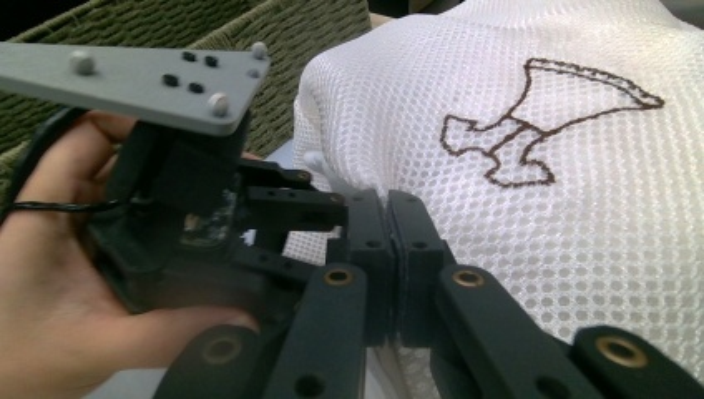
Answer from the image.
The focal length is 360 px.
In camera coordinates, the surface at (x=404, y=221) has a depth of 3.5 inches.
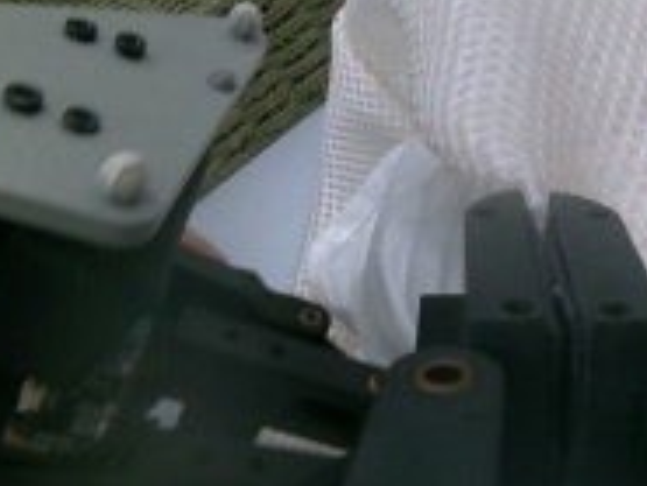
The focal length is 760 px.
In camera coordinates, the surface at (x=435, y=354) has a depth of 2.9 inches.
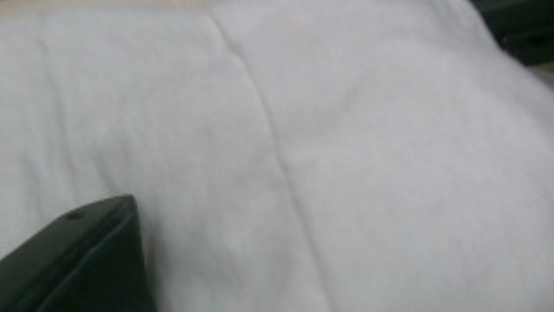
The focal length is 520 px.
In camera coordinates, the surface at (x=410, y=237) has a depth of 3.4 inches.
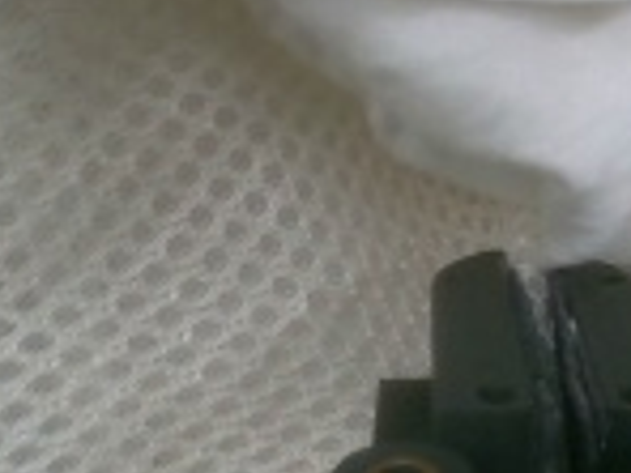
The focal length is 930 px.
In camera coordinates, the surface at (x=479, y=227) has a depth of 4.3 inches.
